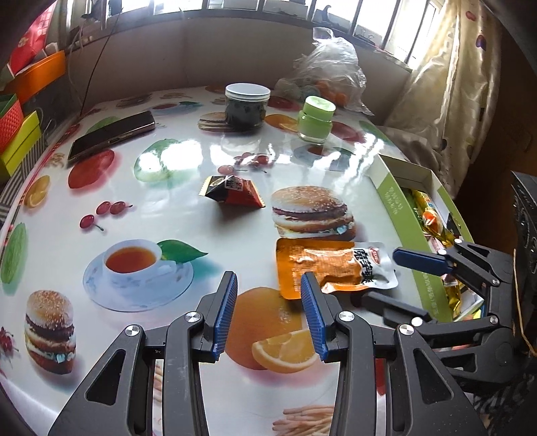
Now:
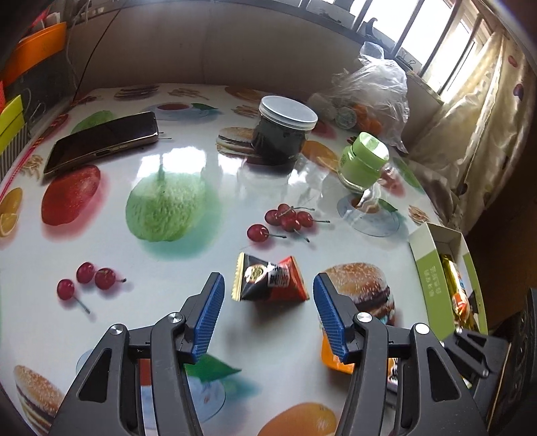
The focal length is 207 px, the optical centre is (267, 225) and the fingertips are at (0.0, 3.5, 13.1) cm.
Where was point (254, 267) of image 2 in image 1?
[217, 180]
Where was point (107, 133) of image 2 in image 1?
[116, 128]
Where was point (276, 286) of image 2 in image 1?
[232, 188]
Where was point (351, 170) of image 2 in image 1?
[305, 127]
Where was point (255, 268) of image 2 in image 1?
[217, 180]
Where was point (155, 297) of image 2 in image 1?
[151, 212]
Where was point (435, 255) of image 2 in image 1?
[390, 178]
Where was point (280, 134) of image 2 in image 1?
[243, 110]
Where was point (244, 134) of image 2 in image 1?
[220, 116]
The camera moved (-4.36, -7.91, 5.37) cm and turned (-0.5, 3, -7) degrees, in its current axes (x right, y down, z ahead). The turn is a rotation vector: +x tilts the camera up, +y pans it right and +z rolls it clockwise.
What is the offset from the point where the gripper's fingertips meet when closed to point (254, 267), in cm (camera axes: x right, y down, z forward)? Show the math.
Same point in image 1: (217, 180)
Lens distortion: small
With the camera's turn undone = (217, 180) rotated by (0.5, -3, 7) degrees = (211, 171)
Parallax in y = 171 - 267 = -96 px
Pixels from centre = 171 - 225 = -54 px
Depth = (focal length * move down - pixels from centre * move ahead) / parallax = (207 * (-7.91) - (-54) * 5.37) / (-96) = (-1637.37 - (-289.98)) / (-96) = -1347.39 / (-96) = 14.0 cm
Right of the camera = (x - centre x) * depth / focal length = (254 - 267) * 14.0 / 207 = -0.9 cm
Down from the camera = (y - centre y) * depth / focal length = (267 - 225) * 14.0 / 207 = 2.8 cm
From the fingertips = (right, down, depth) - fingertips = (-0.9, 2.8, 14.0) - (0.0, 3.5, 13.1) = (-0.9, -0.7, 0.9) cm
Would closing now pinch that exact spot? maybe
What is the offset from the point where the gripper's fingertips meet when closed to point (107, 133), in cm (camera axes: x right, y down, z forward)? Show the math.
Same point in image 1: (116, 128)
Lens distortion: too large to triangulate
Depth by eye: about 17.9 cm
Right of the camera: about -19.6 cm
Down from the camera: about -11.2 cm
From the fingertips = (right, down, depth) - fingertips = (-19.6, -11.2, 17.9) - (0.0, 3.5, 13.1) = (-19.6, -14.7, 4.8) cm
Would closing now pinch that exact spot? no
